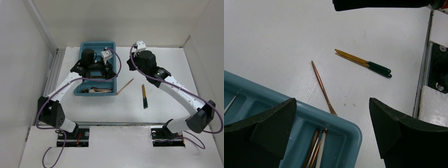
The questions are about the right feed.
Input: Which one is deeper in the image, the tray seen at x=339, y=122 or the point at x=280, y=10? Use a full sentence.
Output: Of the point at x=280, y=10 and the tray seen at x=339, y=122, the more remote from the camera is the point at x=280, y=10.
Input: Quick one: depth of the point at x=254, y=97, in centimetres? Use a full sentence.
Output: The z-distance from the camera to the point at x=254, y=97 is 29.9 centimetres.
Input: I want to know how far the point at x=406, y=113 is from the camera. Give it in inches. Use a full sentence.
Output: The point at x=406, y=113 has a depth from the camera of 16.4 inches.
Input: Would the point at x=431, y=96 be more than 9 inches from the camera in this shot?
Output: Yes
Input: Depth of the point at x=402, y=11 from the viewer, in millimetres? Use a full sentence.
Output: The distance from the camera to the point at x=402, y=11 is 567 millimetres.
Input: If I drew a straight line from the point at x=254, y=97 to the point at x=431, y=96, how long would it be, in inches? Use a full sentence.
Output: The distance from the point at x=254, y=97 to the point at x=431, y=96 is 20.3 inches.
